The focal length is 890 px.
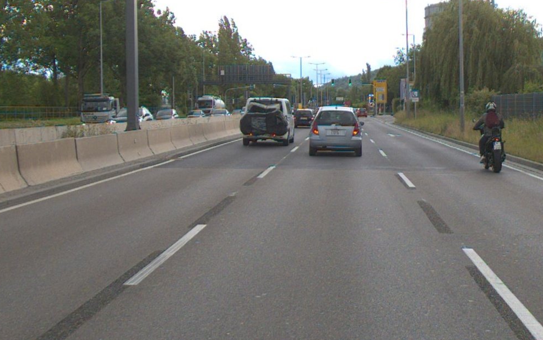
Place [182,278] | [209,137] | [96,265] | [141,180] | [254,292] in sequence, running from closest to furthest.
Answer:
[254,292] < [182,278] < [96,265] < [141,180] < [209,137]

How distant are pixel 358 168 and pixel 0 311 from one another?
54.5 feet

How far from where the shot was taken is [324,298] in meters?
7.25

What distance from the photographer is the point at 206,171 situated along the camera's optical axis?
22.0 m

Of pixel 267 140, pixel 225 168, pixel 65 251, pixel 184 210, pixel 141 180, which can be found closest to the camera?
pixel 65 251

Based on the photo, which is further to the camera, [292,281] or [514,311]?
[292,281]

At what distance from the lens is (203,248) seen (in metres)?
10.0

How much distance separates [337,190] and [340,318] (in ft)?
33.3

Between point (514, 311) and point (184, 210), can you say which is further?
point (184, 210)

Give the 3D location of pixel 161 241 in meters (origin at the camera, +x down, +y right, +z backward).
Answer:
(0.78, -1.26, -10.60)

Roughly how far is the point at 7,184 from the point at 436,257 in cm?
900

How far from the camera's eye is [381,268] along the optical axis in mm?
8650

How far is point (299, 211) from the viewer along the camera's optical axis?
13471 millimetres

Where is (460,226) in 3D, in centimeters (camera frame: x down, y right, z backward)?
(73, 252, -1173)

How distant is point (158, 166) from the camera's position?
2353 cm

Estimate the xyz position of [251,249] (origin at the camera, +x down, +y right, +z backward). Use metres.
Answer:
(0.82, -0.21, -9.84)

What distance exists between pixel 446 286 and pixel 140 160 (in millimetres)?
17684

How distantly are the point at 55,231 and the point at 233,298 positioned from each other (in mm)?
4795

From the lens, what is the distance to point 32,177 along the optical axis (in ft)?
55.8

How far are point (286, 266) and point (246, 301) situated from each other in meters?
1.50

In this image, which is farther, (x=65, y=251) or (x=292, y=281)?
(x=65, y=251)

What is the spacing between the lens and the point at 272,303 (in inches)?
283

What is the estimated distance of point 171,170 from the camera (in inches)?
888
